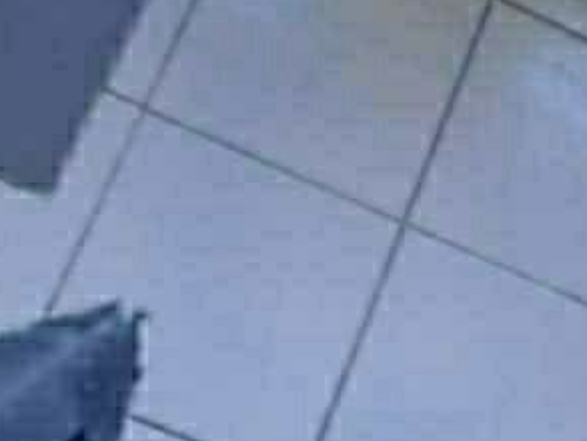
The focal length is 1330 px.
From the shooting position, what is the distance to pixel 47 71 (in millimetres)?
1312

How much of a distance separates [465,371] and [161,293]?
12.22 inches

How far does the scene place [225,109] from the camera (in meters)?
1.330

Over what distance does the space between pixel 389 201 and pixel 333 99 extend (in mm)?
119

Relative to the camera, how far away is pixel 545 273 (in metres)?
1.345

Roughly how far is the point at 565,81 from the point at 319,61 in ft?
0.872

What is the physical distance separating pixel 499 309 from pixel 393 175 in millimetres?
174

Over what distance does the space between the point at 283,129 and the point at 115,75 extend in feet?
0.565

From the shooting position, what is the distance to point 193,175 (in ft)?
4.300

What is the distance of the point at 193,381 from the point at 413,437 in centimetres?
22.2

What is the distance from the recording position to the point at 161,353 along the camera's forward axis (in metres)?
1.282

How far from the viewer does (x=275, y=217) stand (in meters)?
1.314

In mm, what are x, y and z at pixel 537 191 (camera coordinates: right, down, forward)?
(255, -31, 1364)

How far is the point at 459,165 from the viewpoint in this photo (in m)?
1.356

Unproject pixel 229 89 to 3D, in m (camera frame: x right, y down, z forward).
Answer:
(-0.063, -0.131, 1.336)

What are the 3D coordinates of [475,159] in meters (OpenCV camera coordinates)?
(0.189, -0.064, 1.360)

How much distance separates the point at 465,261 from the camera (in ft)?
4.379

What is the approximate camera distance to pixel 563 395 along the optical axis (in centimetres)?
132.1
